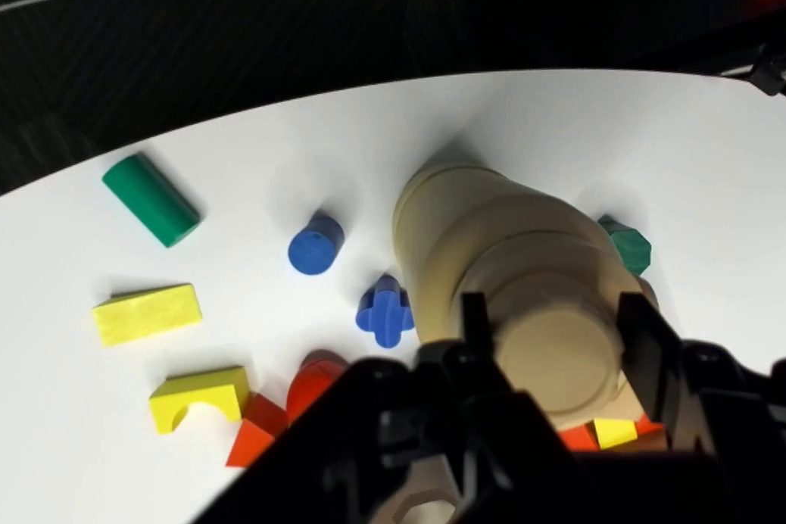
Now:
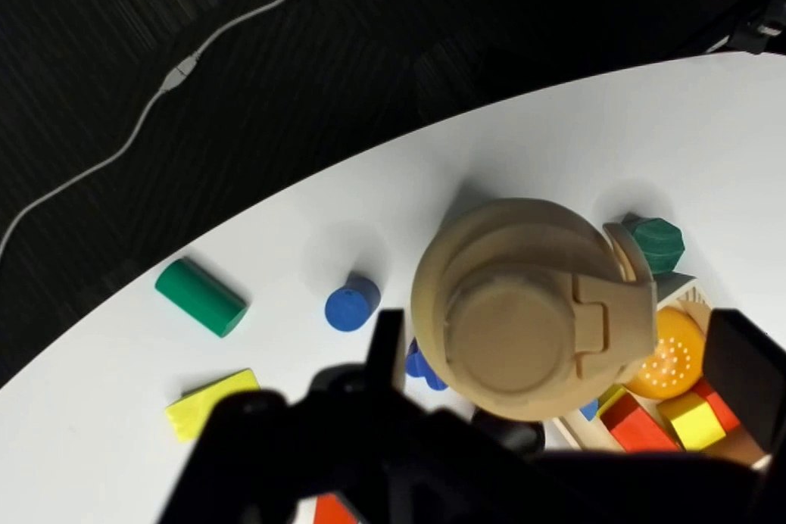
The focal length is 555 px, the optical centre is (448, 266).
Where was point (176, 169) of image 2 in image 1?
[124, 28]
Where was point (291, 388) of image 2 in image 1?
[232, 312]
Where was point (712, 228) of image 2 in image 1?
[677, 246]
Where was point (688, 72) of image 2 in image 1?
[698, 90]
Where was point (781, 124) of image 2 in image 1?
[765, 163]
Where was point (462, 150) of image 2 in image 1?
[461, 111]
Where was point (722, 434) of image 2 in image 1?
[634, 436]
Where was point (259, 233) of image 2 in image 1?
[228, 146]
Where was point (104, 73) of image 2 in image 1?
out of view
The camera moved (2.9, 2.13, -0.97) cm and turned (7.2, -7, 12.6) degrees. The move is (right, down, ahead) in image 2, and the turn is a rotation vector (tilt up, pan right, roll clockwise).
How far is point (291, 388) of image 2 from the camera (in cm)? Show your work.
Same point in image 1: (232, 312)
Lens distortion: small
Corrected for the turn = (232, 312) rotated by (-7.2, 7, -12.6) degrees = (325, 418)
Shift in x = 325 − 291 = 34 px
Pixels from centre = 325 − 448 = -123 px
Depth = (focal length × move right − pixels from centre × move ahead) / shift = (555 × 2.9 − (-123) × (-0.97)) / 34 = (1609.5 − 119.31) / 34 = 1490.19 / 34 = 43.8 cm
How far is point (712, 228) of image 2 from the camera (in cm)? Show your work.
Same point in image 1: (677, 246)
Lens distortion: small
Corrected for the turn = (677, 246) rotated by (-7.2, 7, -12.6) degrees = (757, 256)
Shift in x = 757 − 712 = 45 px
Pixels from centre = 757 − 448 = 309 px
Depth = (focal length × move right − pixels from centre × move ahead) / shift = (555 × 2.9 − 309 × (-0.97)) / 45 = (1609.5 − (-299.73)) / 45 = 1909.23 / 45 = 42.4 cm
